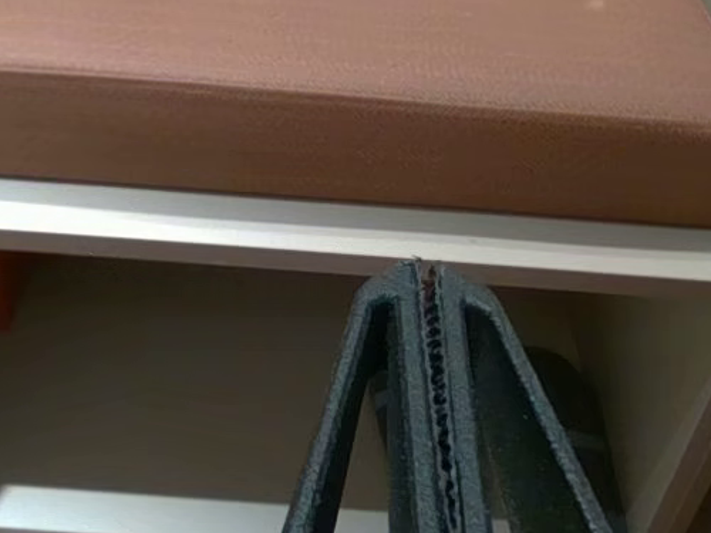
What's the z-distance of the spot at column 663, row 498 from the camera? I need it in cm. 75.9 cm
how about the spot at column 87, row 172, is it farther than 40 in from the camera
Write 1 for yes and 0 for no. 0
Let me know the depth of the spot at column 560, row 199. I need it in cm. 64.7 cm
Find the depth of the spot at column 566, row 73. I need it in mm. 634 mm
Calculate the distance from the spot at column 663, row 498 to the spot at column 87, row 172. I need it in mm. 527 mm
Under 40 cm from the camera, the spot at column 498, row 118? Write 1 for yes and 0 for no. 0
